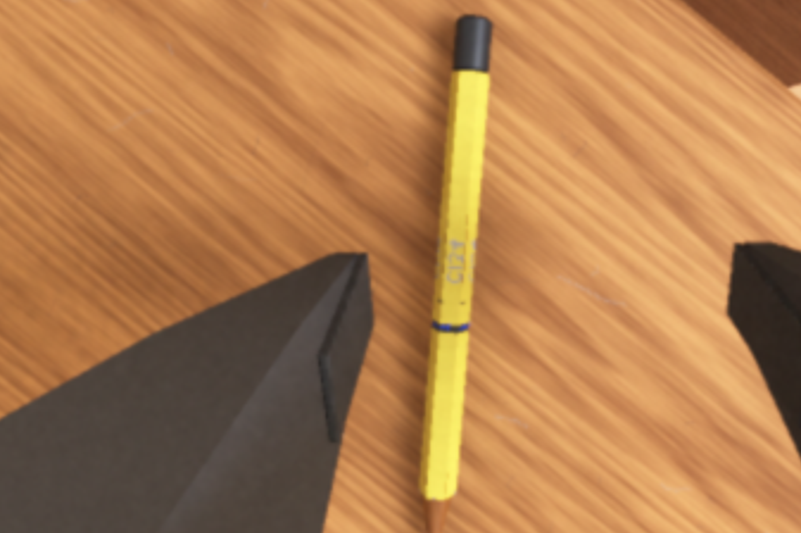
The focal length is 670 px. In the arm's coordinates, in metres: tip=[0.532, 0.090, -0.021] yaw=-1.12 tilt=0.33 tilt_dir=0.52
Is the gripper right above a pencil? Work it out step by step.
Pencil: pixel (455, 270)
Going straight down, the gripper lands at: (538, 249)
Offset right in the picture ≈ -0.021 m
Offset up in the picture ≈ -0.003 m
Picture right, in the arm's axes = (cos(yaw), sin(yaw)) = (cos(-1.12), sin(-1.12)) = (0.436, -0.900)
Picture up, in the arm's axes = (-sin(yaw), cos(yaw)) = (0.900, 0.436)
Move = offset right · picture right + offset up · picture up = -0.021 · (0.436, -0.900) + (-0.003) · (0.900, 0.436) = (-0.012, 0.018) m
Goal = tip + move = (0.532, 0.090) + (-0.012, 0.018) = (0.520, 0.108) m
Length of the move = √((-0.012)² + 0.018²) = 0.022 m
Lined up (within 0.02 m)? 0.022 ≥ 0.02, so no
